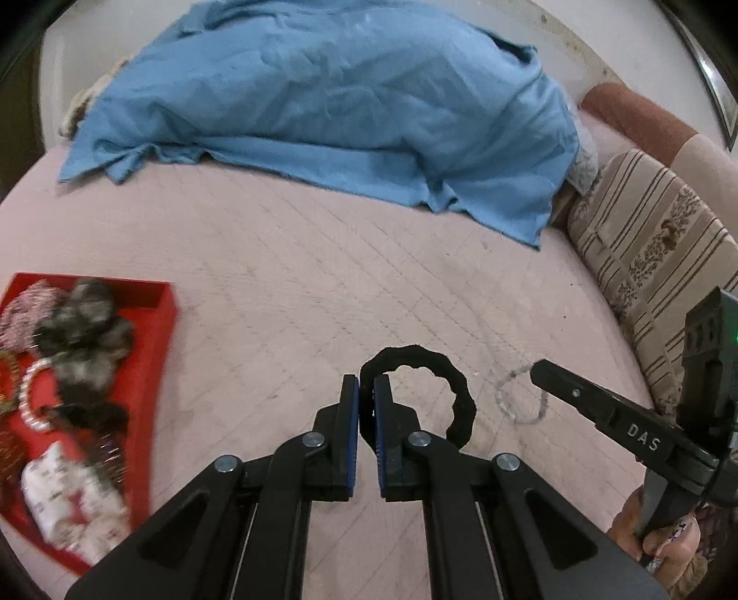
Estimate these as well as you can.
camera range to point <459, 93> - 33.0 cm
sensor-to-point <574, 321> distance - 35.8 cm
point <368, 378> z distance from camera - 11.9 cm
